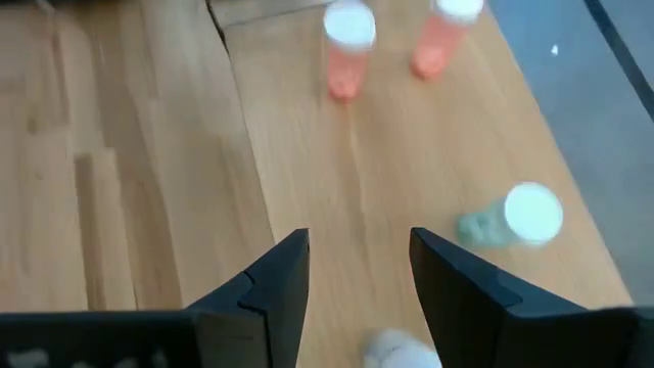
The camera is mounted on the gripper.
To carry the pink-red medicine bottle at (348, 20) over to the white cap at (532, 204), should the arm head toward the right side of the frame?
Yes

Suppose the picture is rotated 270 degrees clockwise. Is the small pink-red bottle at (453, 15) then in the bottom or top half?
Top

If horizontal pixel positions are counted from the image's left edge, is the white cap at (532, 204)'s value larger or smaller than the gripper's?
Larger

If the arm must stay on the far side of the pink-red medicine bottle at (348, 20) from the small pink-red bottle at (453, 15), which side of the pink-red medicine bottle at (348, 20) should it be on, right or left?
Left

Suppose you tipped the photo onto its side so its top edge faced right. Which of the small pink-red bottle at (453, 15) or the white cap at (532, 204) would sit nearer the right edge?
The small pink-red bottle

